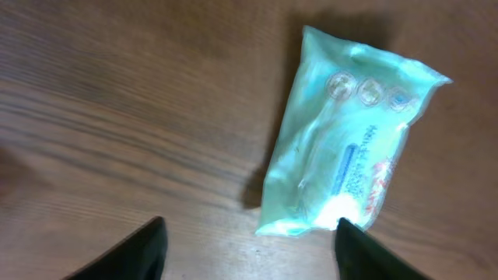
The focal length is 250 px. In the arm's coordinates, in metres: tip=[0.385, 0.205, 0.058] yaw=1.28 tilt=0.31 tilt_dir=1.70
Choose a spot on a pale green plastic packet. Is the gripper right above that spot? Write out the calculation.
Pale green plastic packet: at (363, 89)
Where the gripper would land: (217, 165)
Offset right in the image ~ 0.071 m
Offset up in the image ~ 0.047 m
Image right, in the arm's axes = (cos(yaw), sin(yaw)) = (cos(1.28), sin(1.28)) = (0.287, 0.958)
Image up, in the arm's axes = (-sin(yaw), cos(yaw)) = (-0.958, 0.287)
Move = offset right * image right + offset up * image up = 0.071 * (0.287, 0.958) + 0.047 * (-0.958, 0.287) = (-0.025, 0.082) m
Goal = tip + move = (0.385, 0.205) + (-0.025, 0.082) = (0.360, 0.287) m
Distance to move = sqrt((-0.025)**2 + 0.082**2) = 0.086 m
Lined up (within 0.02 m)? 0.086 >= 0.02, so no
